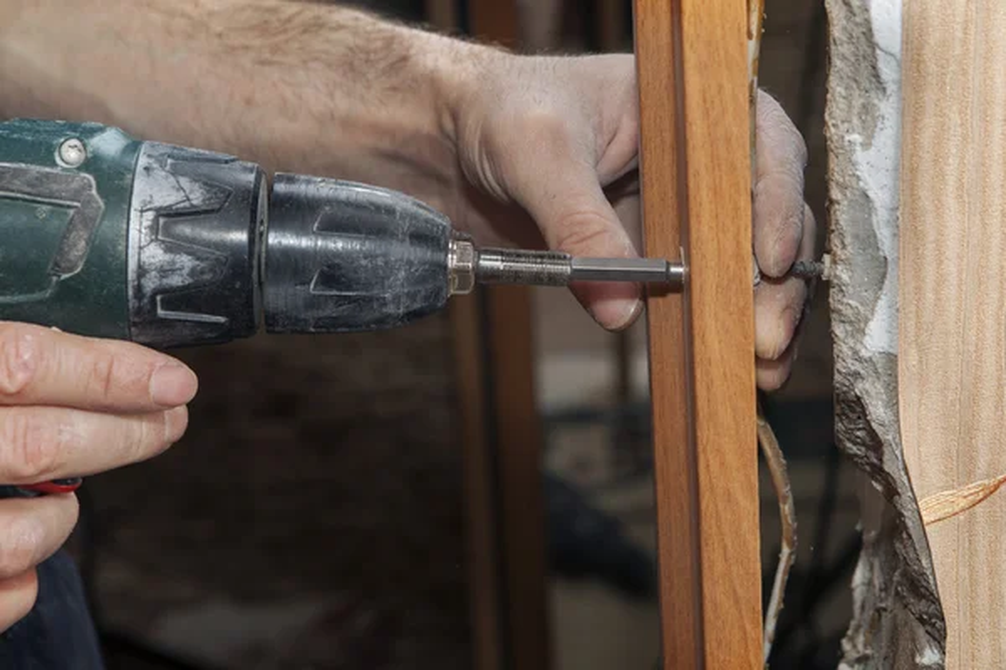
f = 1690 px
width of the black drill chuck at column 351, row 258: 43 millimeters
